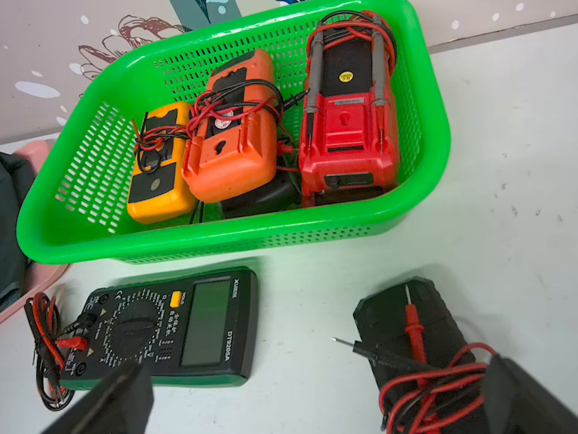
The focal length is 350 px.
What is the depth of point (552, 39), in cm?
40.6
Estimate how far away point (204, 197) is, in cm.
30.7
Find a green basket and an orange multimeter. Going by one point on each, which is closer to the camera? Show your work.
Green basket: at (75, 224), depth ≈ 34.6 cm
Orange multimeter: at (231, 157), depth ≈ 29.3 cm
Compare the depths: 29.3 < 34.6
Closer: orange multimeter
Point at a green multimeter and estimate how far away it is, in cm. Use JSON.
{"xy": [183, 325], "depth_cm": 29.2}
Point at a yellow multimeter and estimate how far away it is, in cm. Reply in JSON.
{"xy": [162, 198], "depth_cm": 36.1}
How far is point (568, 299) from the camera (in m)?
0.258
